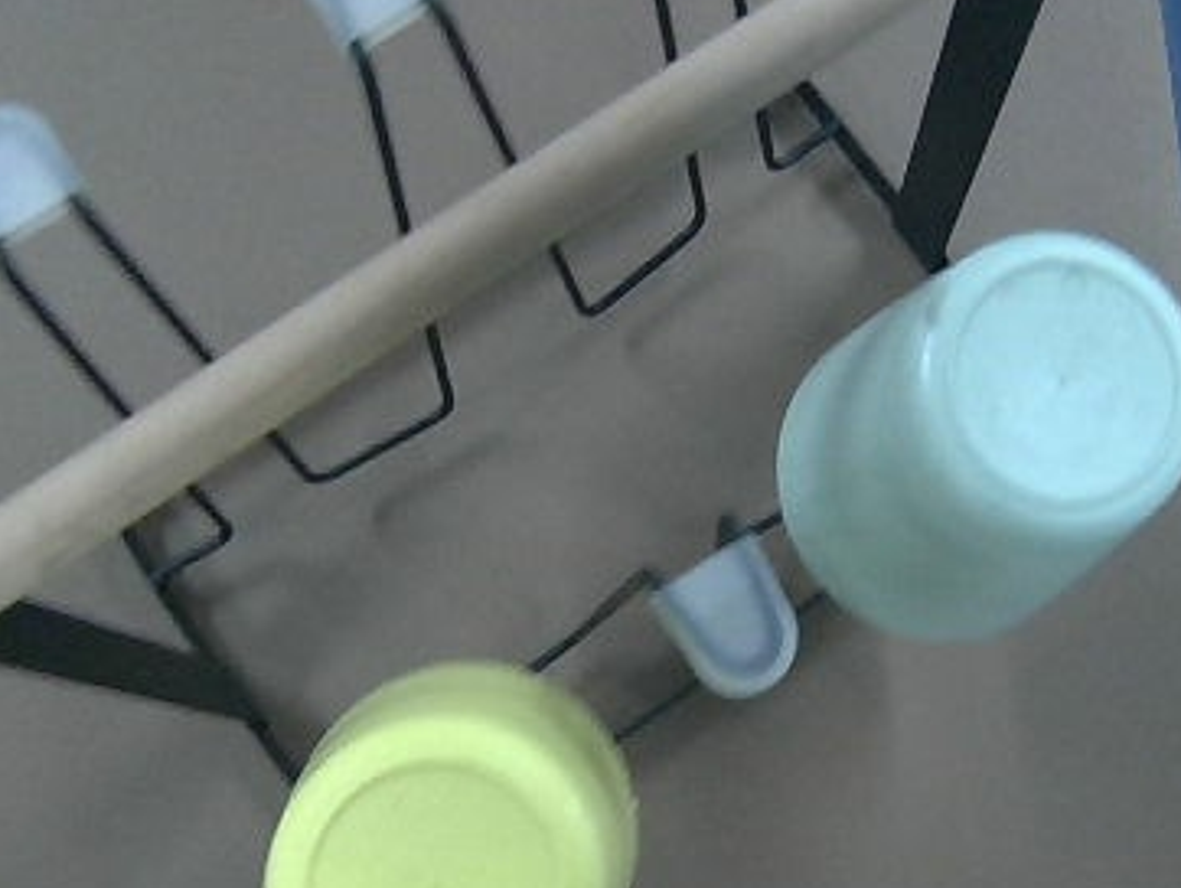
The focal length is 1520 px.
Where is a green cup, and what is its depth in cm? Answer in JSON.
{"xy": [999, 432], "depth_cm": 28.2}
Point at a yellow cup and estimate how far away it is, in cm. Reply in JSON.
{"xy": [451, 863], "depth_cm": 25.8}
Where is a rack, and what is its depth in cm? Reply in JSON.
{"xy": [494, 236], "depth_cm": 25.9}
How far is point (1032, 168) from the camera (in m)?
0.448
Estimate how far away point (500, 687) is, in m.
0.290
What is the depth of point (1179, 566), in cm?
43.3
